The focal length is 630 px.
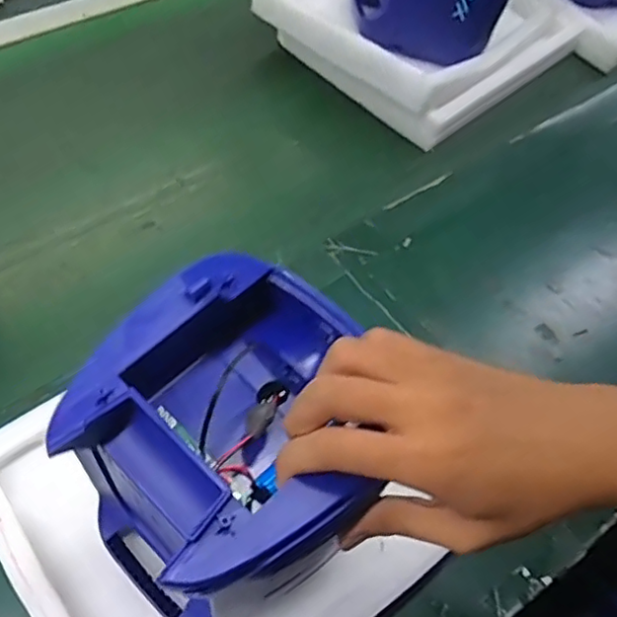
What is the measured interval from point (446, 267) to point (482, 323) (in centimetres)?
7.7

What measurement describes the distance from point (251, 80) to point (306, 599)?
69.1 cm

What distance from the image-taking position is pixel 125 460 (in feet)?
1.091

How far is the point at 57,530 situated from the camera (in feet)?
1.540

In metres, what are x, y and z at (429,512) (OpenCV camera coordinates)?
(0.061, 0.107, 0.326)

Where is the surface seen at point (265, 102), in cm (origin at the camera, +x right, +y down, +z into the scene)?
(-6.6, -27.9, 88.6)

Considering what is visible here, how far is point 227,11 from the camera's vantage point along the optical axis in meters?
0.890

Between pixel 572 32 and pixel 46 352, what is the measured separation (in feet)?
2.941

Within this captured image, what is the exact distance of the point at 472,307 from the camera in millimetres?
723

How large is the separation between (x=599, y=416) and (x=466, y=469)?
3.44 inches

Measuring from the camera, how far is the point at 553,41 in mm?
1043

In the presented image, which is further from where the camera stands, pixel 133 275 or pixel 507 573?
pixel 133 275

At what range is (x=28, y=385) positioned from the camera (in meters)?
0.614

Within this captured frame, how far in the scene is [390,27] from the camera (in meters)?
0.865

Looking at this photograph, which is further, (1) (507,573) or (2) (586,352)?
(2) (586,352)

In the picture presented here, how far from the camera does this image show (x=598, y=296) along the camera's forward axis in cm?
75.0

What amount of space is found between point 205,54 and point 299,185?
22.4 cm

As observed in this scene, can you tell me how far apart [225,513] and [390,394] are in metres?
0.100

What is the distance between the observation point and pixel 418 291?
720 millimetres

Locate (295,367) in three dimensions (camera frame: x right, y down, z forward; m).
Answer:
(-0.010, 0.038, 0.391)
